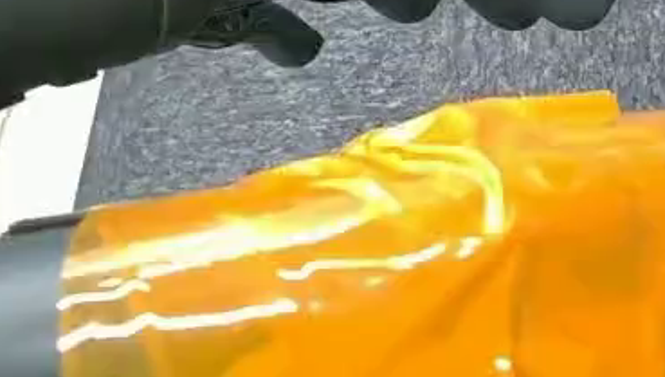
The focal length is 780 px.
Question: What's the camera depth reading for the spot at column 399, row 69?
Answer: 77.5 centimeters.

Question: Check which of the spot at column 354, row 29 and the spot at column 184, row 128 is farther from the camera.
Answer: The spot at column 184, row 128.

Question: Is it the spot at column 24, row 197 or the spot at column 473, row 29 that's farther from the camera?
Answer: The spot at column 24, row 197.

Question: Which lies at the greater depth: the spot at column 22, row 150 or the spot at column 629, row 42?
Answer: The spot at column 22, row 150.

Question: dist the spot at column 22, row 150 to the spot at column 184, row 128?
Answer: 29.0 centimeters.

